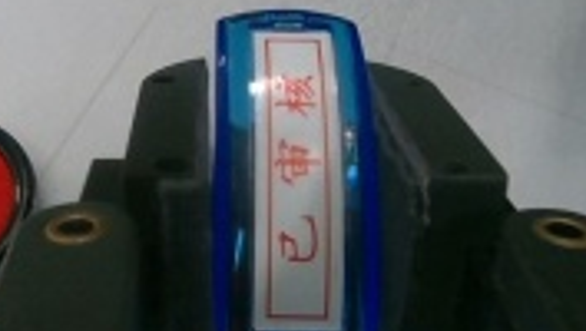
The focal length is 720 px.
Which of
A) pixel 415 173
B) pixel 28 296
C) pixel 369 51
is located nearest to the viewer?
pixel 28 296

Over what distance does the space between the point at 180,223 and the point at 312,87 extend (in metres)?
0.03

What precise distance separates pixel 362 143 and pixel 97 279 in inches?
1.71

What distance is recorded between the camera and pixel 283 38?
0.341 ft

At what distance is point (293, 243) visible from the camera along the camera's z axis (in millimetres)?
95

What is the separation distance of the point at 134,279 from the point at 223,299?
25 mm

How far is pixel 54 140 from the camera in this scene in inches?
9.62

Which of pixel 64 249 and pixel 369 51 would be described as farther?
pixel 369 51

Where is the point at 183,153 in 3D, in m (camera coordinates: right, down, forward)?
(-0.013, -0.001, 0.087)

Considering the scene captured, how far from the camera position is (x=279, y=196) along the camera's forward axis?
96 mm

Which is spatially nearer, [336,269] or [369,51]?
[336,269]

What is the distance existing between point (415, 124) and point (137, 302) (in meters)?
0.05

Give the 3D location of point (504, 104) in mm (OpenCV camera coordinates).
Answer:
(82, -24, 289)

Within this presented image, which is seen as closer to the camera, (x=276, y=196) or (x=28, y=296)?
(x=28, y=296)

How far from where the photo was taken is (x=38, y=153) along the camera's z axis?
0.24 meters

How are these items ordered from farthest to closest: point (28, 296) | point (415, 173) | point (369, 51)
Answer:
point (369, 51), point (415, 173), point (28, 296)

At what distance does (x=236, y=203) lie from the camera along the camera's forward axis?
3.76 inches

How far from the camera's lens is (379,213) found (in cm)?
9.7

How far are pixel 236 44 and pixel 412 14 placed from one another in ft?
0.71

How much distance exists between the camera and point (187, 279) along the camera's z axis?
87 millimetres

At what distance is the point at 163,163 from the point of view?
0.09 m

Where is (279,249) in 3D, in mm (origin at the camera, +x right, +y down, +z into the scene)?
(-2, 11, 95)

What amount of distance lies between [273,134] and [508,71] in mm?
223
